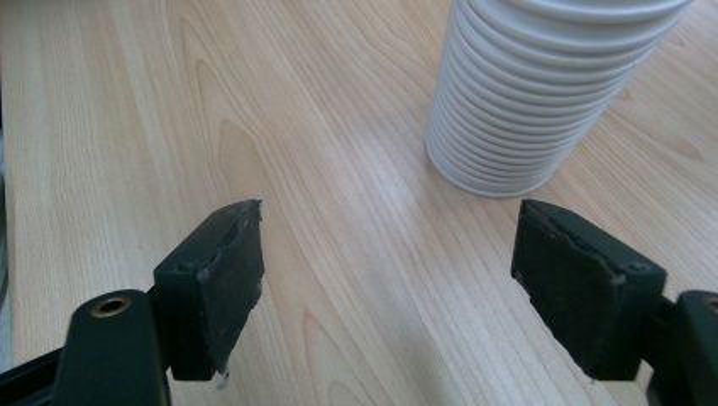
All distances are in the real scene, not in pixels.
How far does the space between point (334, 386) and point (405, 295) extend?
50 millimetres

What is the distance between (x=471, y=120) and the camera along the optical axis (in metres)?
0.153

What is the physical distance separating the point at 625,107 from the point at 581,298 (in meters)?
0.198

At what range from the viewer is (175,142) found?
216 mm

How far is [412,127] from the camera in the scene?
0.214 meters

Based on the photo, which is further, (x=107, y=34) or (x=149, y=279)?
(x=107, y=34)

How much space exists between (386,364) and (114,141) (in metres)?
0.200

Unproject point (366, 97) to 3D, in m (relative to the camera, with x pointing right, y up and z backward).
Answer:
(0.005, 0.065, -0.226)

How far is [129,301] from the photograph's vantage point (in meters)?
0.065

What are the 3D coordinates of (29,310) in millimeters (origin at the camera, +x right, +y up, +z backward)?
(-156, -51, -173)

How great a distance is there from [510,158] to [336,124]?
0.101 m

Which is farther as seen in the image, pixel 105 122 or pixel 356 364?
pixel 105 122

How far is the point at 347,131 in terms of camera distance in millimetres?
215

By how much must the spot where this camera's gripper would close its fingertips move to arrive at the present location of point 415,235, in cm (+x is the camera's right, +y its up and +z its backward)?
(2.0, -1.0, -7.1)

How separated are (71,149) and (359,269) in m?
0.186

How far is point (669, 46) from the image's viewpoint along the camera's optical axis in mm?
237

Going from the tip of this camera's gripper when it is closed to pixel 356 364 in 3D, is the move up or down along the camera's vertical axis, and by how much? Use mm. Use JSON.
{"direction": "down", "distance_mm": 63}

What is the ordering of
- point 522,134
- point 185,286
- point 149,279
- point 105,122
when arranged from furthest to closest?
point 105,122 → point 149,279 → point 522,134 → point 185,286

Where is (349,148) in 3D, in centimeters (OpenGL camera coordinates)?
(-0.5, 3.1, -20.9)

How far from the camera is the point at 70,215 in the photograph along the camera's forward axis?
7.72 inches

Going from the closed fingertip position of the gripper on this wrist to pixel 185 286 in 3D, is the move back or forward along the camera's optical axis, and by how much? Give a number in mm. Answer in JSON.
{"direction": "back", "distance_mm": 48}

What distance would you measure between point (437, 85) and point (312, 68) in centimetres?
10.0

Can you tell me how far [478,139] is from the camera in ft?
0.521

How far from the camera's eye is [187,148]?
214mm

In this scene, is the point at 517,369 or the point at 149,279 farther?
the point at 149,279

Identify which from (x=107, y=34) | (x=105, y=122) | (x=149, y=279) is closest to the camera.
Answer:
(x=149, y=279)

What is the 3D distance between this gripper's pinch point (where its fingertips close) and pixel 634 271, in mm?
63
